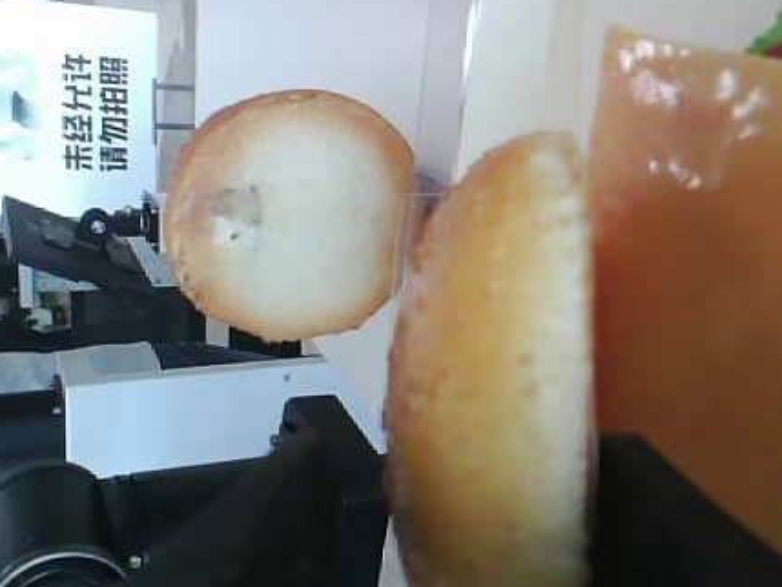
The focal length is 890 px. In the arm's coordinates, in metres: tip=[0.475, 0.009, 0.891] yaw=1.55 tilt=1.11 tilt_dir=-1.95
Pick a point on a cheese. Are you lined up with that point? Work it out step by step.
Cheese: at (768, 188)
Spot straight below the gripper: (459, 492)
Offset right in the image ≈ 0.011 m
Offset up in the image ≈ 0.043 m
Image right, in the arm's axes = (cos(yaw), sin(yaw)) = (cos(1.55), sin(1.55)) = (0.021, 1.000)
Image up, in the arm's axes = (-sin(yaw), cos(yaw)) = (-1.000, 0.021)
Move = offset right × image right + offset up × image up = 0.011 × (0.021, 1.000) + 0.043 × (-1.000, 0.021) = (-0.043, 0.012) m
Target = tip + move = (0.475, 0.009) + (-0.043, 0.012) = (0.432, 0.021) m
Distance to move = √((-0.043)² + 0.012²) = 0.045 m
Lined up (within 0.02 m)? 0.045 ≥ 0.02, so no
